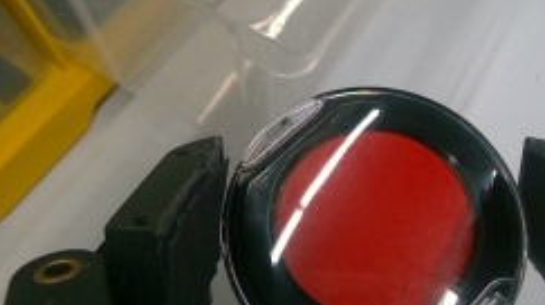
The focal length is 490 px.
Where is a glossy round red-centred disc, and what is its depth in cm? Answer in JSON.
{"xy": [373, 207], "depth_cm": 8.7}
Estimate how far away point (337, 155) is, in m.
0.091
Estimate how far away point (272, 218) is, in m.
0.087
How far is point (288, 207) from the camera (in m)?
0.088
